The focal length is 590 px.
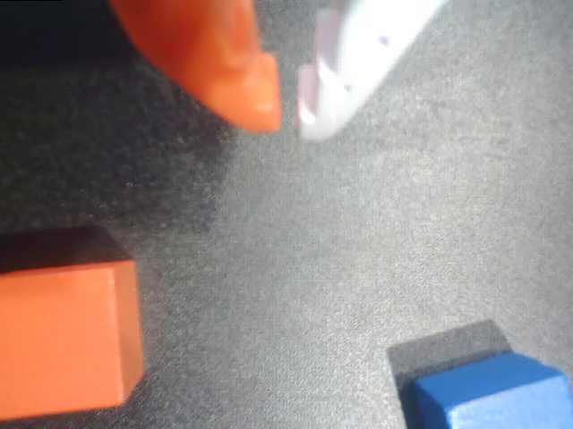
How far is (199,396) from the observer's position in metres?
0.145

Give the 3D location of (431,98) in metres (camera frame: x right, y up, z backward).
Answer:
(0.033, 0.030, -0.155)

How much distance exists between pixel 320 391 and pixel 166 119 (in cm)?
8.0

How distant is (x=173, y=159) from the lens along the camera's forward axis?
0.148 meters

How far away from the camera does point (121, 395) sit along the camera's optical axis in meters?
0.122

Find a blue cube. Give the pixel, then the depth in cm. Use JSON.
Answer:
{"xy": [491, 393], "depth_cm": 12.9}

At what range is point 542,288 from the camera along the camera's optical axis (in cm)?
15.7

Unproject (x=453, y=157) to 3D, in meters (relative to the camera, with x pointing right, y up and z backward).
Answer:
(0.039, 0.015, -0.155)

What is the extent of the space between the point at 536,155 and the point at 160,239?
103 mm

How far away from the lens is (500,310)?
155mm

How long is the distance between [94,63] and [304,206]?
65mm

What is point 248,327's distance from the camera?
0.148 metres

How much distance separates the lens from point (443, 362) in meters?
0.152

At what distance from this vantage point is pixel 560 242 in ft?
0.520

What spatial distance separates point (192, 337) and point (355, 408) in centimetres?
4.6
